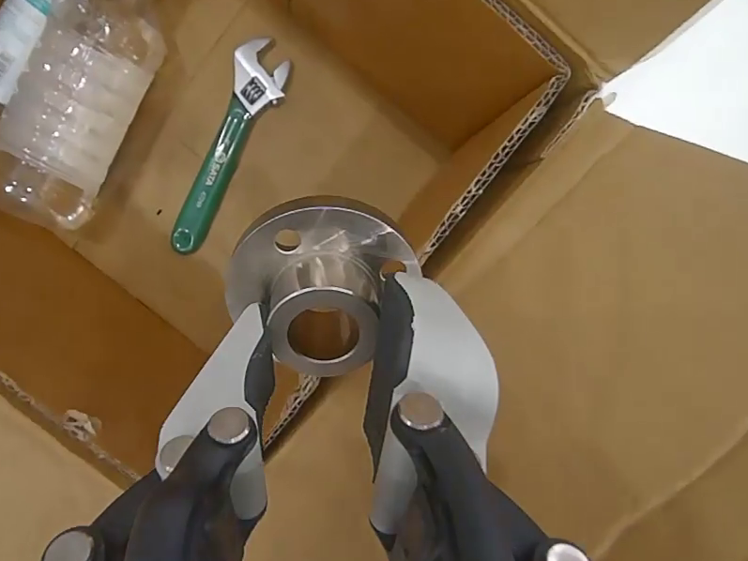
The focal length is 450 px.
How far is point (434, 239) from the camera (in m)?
0.171
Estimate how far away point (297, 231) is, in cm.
12.8
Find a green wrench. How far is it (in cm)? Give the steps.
Location: (224, 146)
Edges: (198, 250), (272, 38)
Apparent size = √((272 − 198)² + (250 − 38)²) = 225 px
Physical size ≈ 14.9 cm
Distance from the camera = focal length × physical size / apparent size = 450 × 14.9 / 225 = 29.8 cm
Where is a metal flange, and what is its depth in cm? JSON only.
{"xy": [311, 239], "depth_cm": 12.8}
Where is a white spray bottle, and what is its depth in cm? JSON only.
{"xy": [14, 25], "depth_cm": 25.6}
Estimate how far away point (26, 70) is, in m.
0.259
